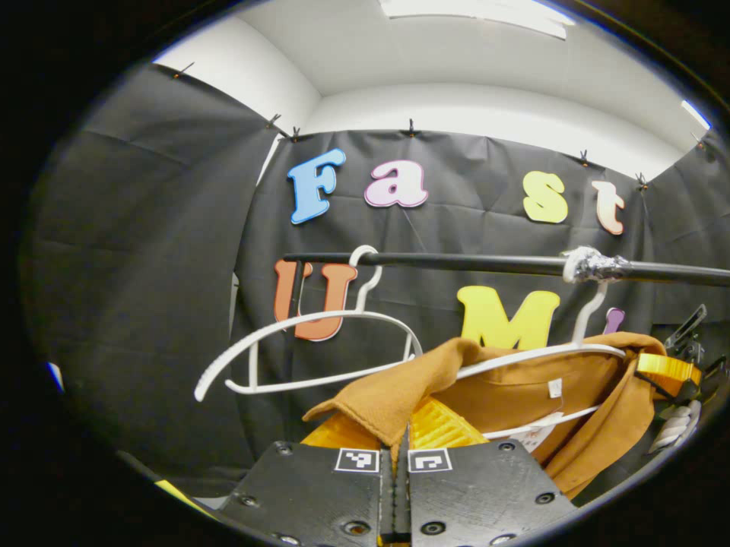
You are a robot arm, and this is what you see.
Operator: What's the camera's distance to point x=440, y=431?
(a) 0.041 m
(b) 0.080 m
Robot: b
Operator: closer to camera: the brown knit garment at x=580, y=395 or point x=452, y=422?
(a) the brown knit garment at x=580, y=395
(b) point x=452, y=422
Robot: b
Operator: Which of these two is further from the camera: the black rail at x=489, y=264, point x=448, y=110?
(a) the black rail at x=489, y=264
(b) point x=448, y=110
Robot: b
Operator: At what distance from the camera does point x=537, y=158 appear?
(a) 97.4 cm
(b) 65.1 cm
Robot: b
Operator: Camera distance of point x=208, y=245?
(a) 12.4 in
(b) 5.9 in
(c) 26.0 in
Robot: c
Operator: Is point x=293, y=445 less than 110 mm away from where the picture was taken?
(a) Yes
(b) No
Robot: a
